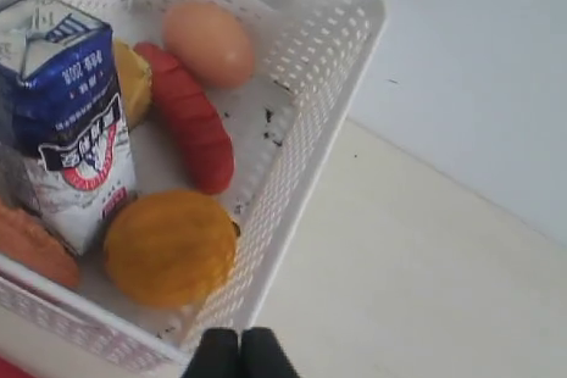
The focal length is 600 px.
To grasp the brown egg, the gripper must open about 3.8 cm.
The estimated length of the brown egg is 5.7 cm.
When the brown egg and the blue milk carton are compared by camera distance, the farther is the brown egg.
